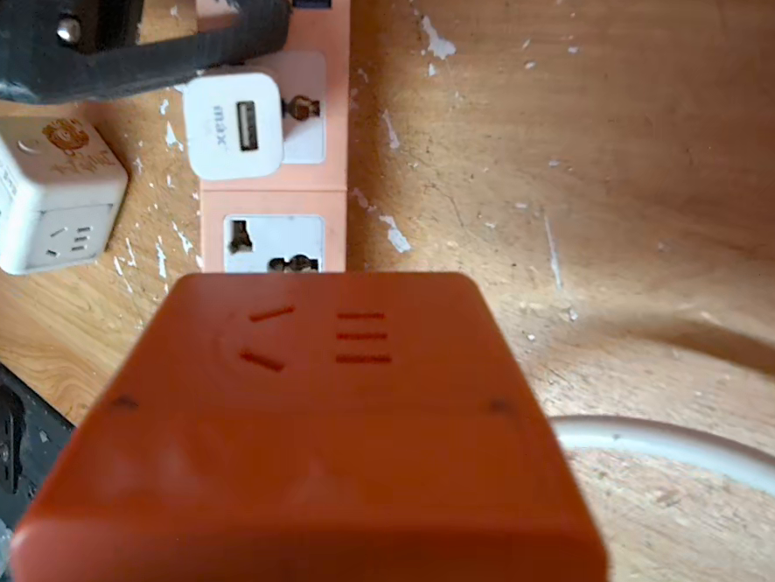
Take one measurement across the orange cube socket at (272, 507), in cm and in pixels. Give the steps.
Real size ≈ 5.6 cm
Edge pixels: (31, 507), (587, 507)
Apparent size = 587 − 31 = 556 px
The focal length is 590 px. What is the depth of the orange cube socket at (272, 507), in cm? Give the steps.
Depth = focal length × real size / apparent size = 590 × 5.6 / 556 = 5.9 cm
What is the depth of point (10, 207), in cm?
28.5
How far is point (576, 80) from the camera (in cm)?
16.9
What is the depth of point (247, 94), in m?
0.174
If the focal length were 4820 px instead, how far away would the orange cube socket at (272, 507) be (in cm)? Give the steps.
Depth = focal length × real size / apparent size = 4820 × 5.6 / 556 = 48.5 cm
